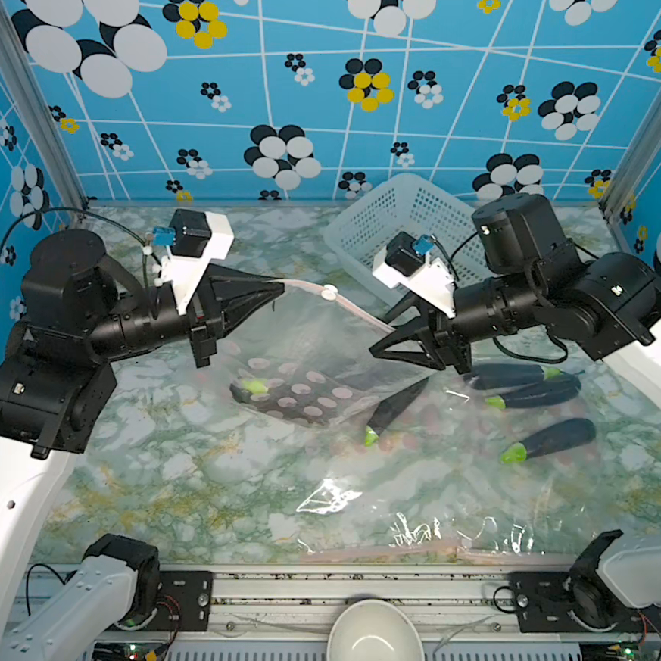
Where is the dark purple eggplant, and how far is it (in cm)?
(551, 394), 91.0 cm
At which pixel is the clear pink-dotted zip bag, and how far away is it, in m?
(554, 459), 0.869 m
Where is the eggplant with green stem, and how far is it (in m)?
(572, 431), 0.889 m
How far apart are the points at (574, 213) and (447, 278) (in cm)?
80.1
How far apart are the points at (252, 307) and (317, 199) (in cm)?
73.8
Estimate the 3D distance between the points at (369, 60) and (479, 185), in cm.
40.6
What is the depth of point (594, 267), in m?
0.492
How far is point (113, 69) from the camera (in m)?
1.014
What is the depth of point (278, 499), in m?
0.842
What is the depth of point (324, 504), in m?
0.832
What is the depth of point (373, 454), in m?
0.879
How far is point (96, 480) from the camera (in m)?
0.861
